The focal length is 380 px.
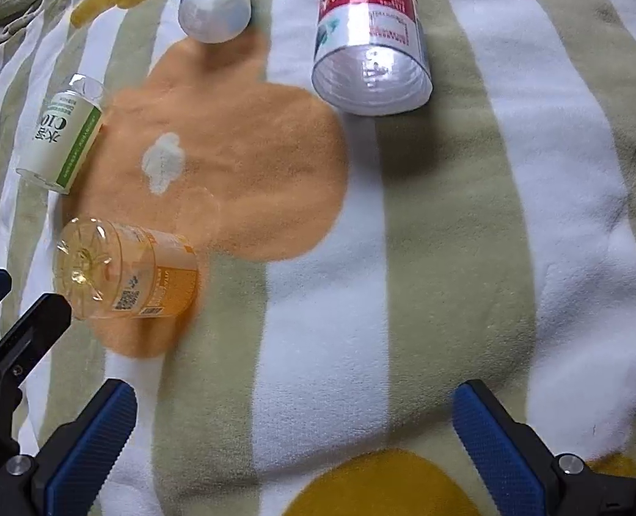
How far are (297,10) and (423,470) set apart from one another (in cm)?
33.3

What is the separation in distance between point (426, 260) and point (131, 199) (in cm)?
22.6

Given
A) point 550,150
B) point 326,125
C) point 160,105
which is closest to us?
point 550,150

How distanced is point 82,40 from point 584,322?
60.0cm

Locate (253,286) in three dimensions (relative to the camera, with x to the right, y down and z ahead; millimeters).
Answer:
(-38, 17, 219)

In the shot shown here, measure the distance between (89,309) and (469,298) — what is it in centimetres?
19.8

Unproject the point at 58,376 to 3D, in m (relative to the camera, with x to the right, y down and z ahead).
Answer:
(-0.221, 0.100, 0.254)

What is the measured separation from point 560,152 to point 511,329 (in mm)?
103

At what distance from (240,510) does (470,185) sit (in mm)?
227

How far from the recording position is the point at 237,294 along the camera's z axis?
0.221 metres

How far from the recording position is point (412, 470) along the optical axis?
6.51 inches

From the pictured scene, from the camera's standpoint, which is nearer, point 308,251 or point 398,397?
point 398,397

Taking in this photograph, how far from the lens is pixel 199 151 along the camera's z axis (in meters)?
0.257

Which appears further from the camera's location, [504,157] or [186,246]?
[186,246]

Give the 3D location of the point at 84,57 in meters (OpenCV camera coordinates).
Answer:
(-0.294, -0.266, 0.362)

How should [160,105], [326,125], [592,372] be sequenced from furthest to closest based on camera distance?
[160,105] → [326,125] → [592,372]

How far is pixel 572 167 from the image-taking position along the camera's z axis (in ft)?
0.550

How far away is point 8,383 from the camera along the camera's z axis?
3.86 inches

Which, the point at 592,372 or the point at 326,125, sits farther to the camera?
the point at 326,125

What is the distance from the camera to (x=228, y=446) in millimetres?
190

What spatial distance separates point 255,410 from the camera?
0.627ft

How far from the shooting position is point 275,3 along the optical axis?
0.883 feet

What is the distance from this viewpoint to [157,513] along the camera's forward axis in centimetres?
19.5
